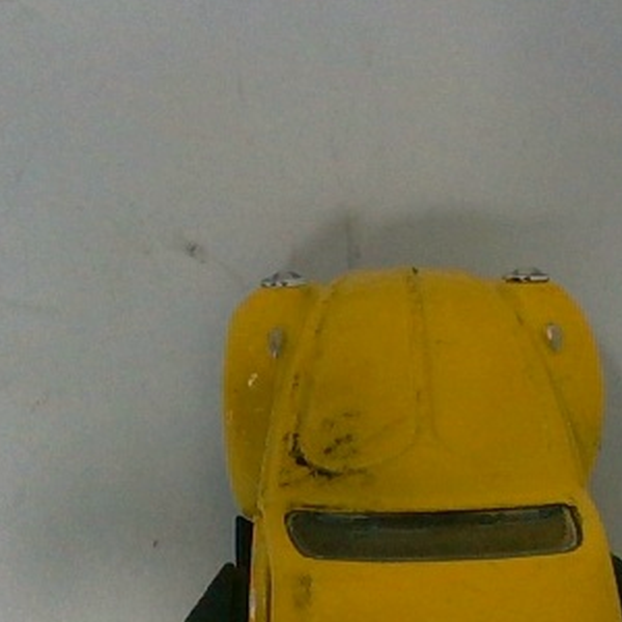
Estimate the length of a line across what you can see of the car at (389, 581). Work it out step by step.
Physical size ≈ 3.6 cm
Edge pixels: (249, 586), (611, 575)
Size in the image = √((611 - 249)² + (586 - 575)²) = 362 px
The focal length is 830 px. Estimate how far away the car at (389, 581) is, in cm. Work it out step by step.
Depth = focal length · physical size / size in the image = 830 · 3.6 / 362 = 8.3 cm
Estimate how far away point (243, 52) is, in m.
0.129
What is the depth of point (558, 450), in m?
0.092
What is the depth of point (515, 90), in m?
0.131
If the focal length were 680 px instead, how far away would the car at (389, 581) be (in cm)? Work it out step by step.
Depth = focal length · physical size / size in the image = 680 · 3.6 / 362 = 6.8 cm
